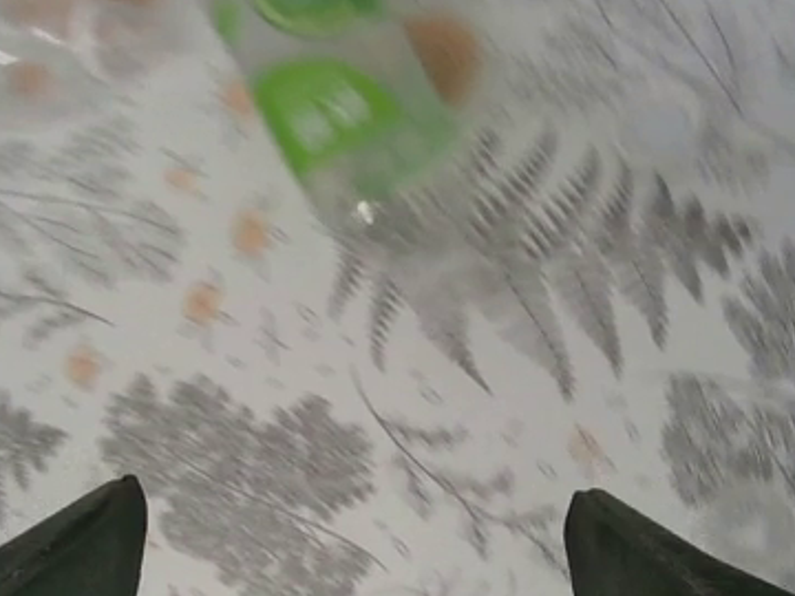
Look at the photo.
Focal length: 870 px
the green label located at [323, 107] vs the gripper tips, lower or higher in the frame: higher
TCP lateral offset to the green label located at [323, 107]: 0.013 m to the left
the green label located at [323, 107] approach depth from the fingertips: 0.176 m
